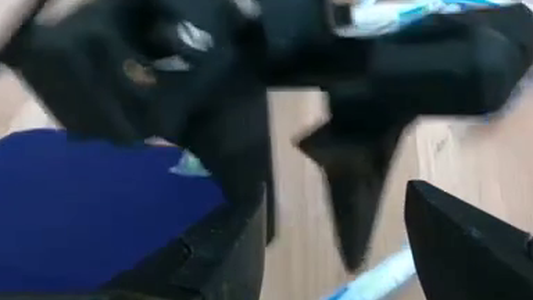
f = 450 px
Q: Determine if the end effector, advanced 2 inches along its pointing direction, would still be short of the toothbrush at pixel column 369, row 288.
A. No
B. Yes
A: B. Yes
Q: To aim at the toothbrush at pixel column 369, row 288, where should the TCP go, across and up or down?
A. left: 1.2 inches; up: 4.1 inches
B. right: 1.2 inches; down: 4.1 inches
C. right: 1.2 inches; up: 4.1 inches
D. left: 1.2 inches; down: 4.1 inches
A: B. right: 1.2 inches; down: 4.1 inches
